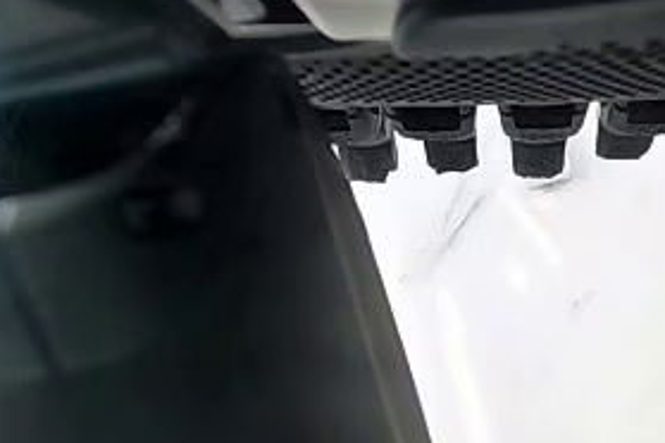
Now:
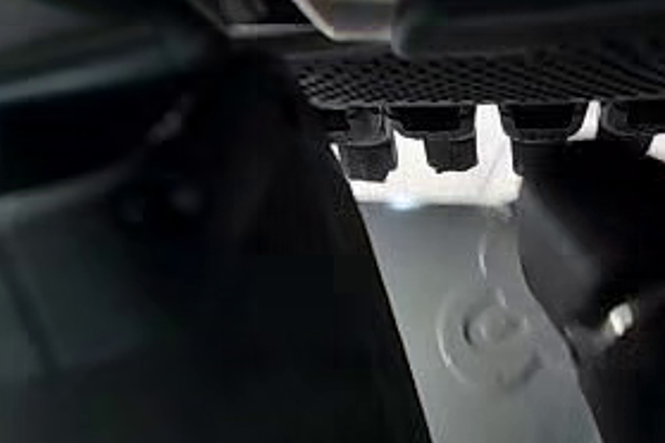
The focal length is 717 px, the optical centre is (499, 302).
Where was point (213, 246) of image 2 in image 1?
on the gripper
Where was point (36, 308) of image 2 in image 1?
on the gripper
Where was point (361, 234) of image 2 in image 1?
on the gripper
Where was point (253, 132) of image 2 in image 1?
on the gripper
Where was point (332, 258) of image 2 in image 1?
on the gripper
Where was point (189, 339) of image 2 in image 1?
on the gripper
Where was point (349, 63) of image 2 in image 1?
on the gripper
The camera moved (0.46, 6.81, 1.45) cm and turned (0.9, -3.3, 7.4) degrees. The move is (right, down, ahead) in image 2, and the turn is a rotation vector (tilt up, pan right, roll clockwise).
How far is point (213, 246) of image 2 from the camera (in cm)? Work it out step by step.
Same point in image 1: it moves with the camera, so can't triangulate
Depth by eye ≈ 4.9 cm
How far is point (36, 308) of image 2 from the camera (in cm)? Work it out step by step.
Same point in image 1: it moves with the camera, so can't triangulate
Depth by eye ≈ 4.5 cm
